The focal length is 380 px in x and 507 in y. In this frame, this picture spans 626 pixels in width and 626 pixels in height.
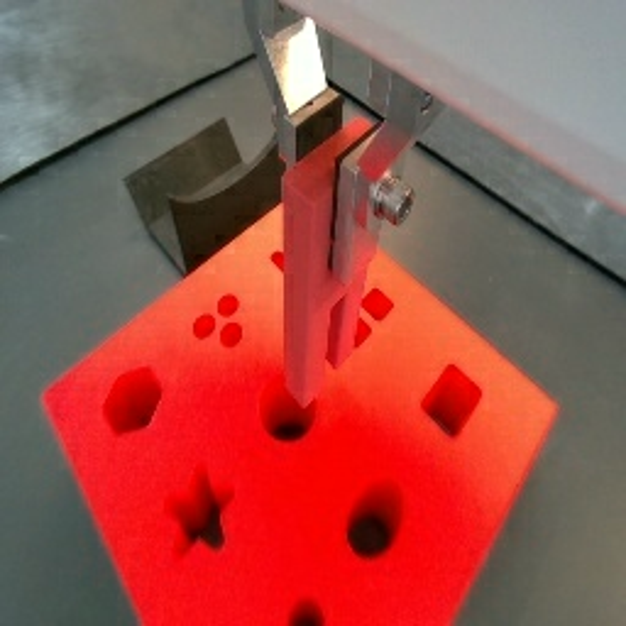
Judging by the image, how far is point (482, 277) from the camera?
0.35m

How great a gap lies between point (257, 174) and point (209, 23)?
28.4 centimetres

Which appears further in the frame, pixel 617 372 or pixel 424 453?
pixel 617 372

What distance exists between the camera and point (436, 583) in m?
0.19

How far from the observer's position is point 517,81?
0.203 ft

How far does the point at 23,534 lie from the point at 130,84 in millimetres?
400

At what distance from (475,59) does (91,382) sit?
248 millimetres

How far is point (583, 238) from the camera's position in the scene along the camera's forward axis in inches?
14.35

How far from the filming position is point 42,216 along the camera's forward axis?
39.3cm

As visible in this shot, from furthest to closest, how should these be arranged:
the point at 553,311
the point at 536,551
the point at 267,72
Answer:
the point at 553,311 → the point at 536,551 → the point at 267,72

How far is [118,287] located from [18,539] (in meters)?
0.16

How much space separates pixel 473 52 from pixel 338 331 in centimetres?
12.6

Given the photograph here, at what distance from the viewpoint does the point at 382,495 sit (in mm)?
223

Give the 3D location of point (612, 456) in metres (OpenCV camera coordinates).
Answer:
(0.221, 0.076, 0.274)

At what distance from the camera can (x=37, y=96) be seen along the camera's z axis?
0.42 m

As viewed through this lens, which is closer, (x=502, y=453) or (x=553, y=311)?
(x=502, y=453)

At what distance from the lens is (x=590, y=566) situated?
239mm

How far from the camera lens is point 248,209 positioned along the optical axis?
353mm

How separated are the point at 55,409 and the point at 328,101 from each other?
8.43 inches

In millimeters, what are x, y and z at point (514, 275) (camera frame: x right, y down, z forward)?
(196, -29, 357)

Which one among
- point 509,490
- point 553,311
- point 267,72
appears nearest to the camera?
point 267,72

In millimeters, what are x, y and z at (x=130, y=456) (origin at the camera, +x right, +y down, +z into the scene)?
(-100, 60, 217)

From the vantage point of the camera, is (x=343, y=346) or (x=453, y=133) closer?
(x=343, y=346)
